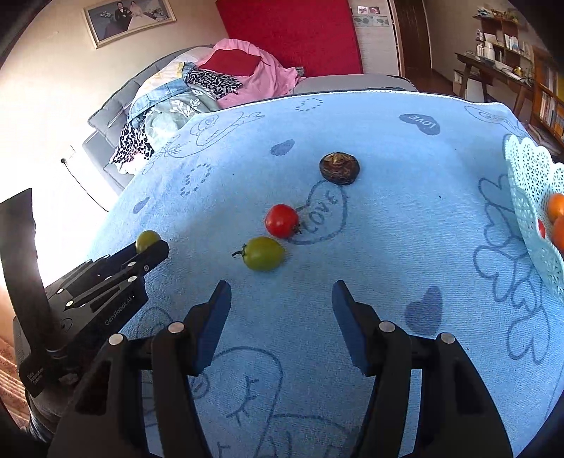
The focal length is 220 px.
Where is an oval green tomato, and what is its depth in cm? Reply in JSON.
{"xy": [147, 237], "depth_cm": 17.7}
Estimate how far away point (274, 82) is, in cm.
141.0
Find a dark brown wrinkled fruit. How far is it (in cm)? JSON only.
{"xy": [339, 169], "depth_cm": 19.9}
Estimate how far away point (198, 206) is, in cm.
24.8
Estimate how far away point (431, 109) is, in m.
0.264
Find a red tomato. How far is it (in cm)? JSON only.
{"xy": [282, 220], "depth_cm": 17.8}
